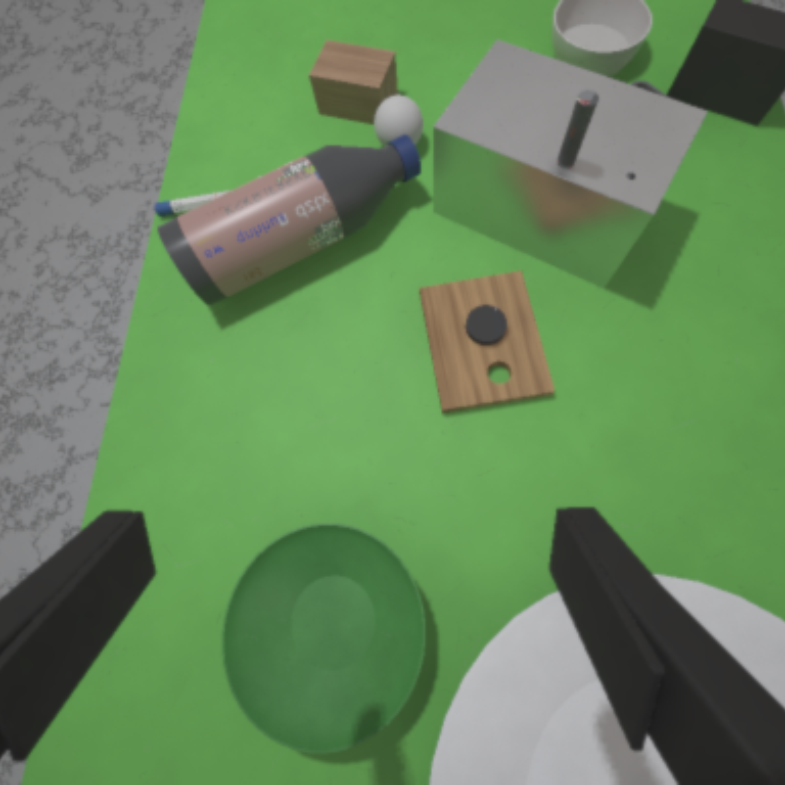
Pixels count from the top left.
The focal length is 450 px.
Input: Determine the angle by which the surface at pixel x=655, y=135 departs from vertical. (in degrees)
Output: 90°
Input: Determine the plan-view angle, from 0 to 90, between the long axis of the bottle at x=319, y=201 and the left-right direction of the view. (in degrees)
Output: 29°
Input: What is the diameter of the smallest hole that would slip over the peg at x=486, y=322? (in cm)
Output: 2.8 cm
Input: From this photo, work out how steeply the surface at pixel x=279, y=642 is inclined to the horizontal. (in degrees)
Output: 35°
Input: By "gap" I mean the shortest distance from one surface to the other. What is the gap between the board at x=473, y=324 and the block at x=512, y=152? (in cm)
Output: 2.1 cm
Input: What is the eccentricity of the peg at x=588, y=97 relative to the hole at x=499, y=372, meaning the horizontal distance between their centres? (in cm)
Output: 11.4 cm
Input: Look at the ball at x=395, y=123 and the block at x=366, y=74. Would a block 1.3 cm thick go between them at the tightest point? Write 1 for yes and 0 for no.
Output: 0
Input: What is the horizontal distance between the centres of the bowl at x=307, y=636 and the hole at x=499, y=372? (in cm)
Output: 18.9 cm
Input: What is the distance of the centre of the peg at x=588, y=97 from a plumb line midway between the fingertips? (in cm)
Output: 24.1 cm
